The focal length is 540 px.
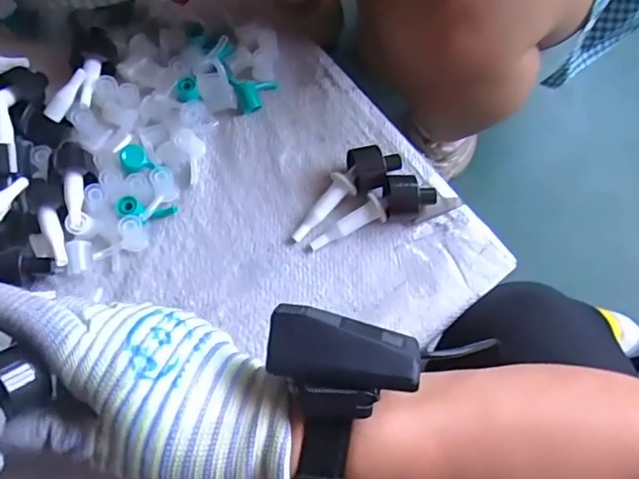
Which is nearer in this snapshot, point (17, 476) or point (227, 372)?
point (227, 372)

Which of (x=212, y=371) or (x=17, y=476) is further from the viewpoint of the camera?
(x=17, y=476)

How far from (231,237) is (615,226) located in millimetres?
785

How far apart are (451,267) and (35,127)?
30.4cm

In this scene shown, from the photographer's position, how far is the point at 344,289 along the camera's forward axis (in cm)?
36.9

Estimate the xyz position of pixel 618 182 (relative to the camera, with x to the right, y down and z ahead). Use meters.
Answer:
(0.508, -0.097, 0.917)

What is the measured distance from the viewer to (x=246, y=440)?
0.252m

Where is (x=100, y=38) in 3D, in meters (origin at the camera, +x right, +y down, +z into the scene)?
(-0.166, -0.153, 0.409)

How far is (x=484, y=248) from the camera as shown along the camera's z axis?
38.3 cm

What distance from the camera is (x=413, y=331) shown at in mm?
364

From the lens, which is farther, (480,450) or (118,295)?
(118,295)

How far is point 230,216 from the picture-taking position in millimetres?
383

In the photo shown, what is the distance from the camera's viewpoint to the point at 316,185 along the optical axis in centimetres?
39.2

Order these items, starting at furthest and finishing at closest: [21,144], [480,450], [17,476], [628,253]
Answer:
[628,253]
[21,144]
[17,476]
[480,450]

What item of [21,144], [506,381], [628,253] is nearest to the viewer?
[506,381]

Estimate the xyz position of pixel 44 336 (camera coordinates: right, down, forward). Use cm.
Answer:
(-12.5, 4.4, 24.5)

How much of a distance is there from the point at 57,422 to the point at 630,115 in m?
0.949

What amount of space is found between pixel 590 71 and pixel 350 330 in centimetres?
85.6

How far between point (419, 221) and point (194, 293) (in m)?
0.164

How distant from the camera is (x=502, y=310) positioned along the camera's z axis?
405mm

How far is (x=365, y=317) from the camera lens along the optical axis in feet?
1.192

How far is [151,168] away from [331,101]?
14.3 cm

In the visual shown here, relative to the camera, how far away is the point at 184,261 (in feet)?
1.216
